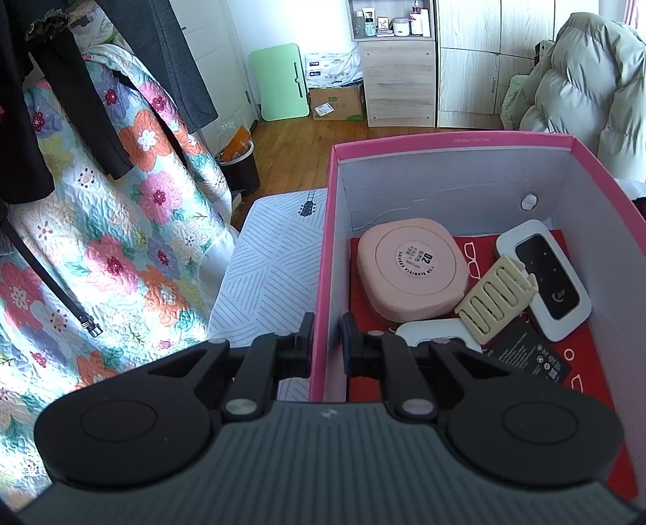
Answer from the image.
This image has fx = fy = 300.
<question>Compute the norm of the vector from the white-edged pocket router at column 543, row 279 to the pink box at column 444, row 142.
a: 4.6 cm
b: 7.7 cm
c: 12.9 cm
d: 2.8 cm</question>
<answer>c: 12.9 cm</answer>
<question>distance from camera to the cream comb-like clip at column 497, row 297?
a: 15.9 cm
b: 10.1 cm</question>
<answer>a: 15.9 cm</answer>
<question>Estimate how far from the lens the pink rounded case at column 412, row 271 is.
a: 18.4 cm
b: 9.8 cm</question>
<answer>a: 18.4 cm</answer>
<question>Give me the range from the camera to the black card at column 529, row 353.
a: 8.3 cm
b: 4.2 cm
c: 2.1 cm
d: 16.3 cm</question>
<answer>d: 16.3 cm</answer>
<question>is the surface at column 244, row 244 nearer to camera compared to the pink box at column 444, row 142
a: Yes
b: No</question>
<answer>b: No</answer>
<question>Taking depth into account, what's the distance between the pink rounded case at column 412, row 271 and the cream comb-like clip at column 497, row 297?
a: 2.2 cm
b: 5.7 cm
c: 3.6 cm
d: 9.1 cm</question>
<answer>b: 5.7 cm</answer>
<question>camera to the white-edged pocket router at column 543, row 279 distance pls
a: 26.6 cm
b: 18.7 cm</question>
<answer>b: 18.7 cm</answer>
